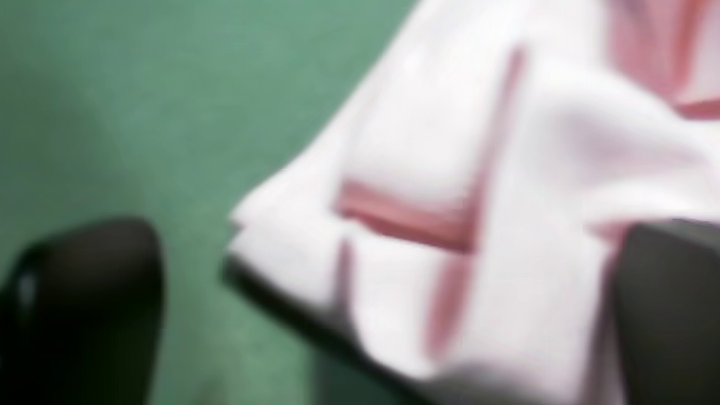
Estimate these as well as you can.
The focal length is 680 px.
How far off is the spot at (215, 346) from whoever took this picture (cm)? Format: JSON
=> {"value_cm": 14.6}
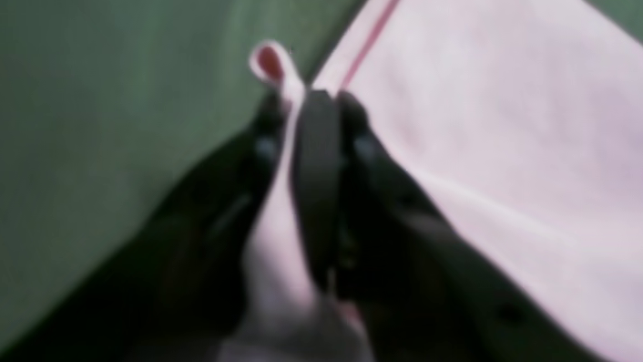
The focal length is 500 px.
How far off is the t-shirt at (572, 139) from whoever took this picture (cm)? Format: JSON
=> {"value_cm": 15.3}
